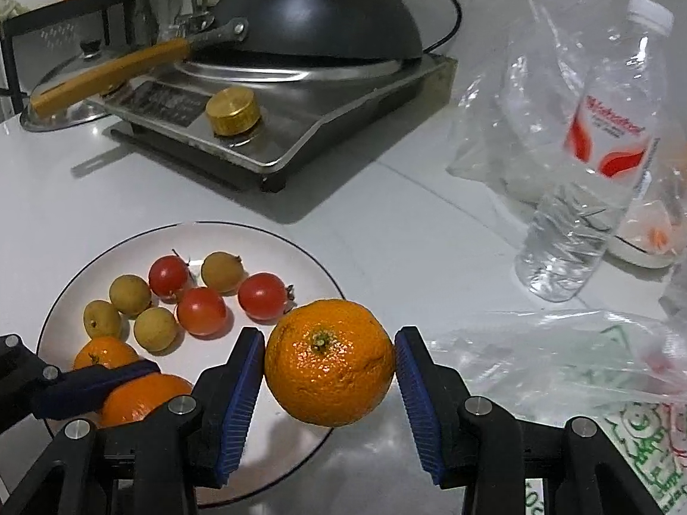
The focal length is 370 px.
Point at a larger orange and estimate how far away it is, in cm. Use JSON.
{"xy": [328, 355], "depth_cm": 10.4}
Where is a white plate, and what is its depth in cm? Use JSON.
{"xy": [282, 442], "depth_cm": 15.2}
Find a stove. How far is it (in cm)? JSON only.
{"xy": [315, 103], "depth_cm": 28.5}
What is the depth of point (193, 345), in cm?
19.3
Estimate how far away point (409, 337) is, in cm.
11.0
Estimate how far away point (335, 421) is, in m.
0.105
